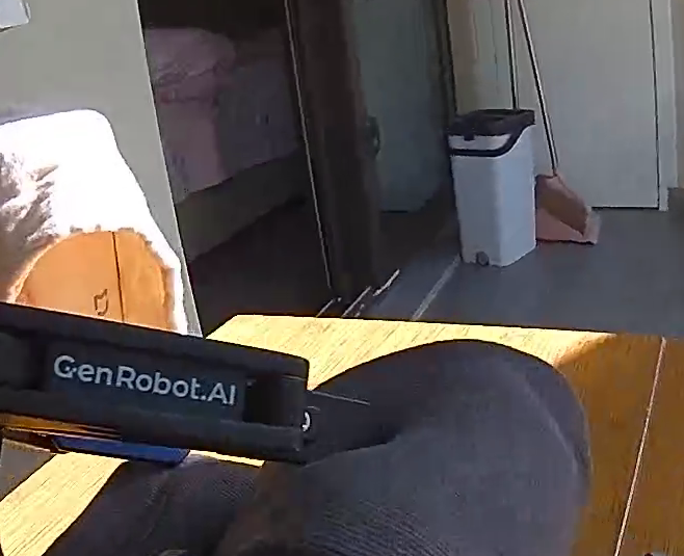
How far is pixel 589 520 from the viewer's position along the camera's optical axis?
28.1cm

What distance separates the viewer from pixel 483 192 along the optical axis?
6.465 feet

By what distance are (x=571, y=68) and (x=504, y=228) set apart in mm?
669

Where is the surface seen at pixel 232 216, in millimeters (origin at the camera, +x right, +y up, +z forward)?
(-323, 183, 2272)

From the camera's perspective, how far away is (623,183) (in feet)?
7.812

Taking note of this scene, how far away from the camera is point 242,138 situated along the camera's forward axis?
226.3cm

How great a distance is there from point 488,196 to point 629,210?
0.677 m

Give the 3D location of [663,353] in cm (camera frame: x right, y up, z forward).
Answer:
(17.2, -3.8, 39.0)

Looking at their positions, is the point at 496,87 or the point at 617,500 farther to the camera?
the point at 496,87

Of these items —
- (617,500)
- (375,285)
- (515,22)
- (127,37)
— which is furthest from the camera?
(515,22)

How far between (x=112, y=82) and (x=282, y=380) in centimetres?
77.0

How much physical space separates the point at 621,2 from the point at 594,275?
0.915 m

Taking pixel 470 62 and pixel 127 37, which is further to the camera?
pixel 470 62

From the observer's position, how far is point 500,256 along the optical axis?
2019mm

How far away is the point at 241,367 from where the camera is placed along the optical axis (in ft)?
0.457

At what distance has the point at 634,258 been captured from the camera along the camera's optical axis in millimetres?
2017

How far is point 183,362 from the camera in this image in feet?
0.442

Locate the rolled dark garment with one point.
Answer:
[403, 537]
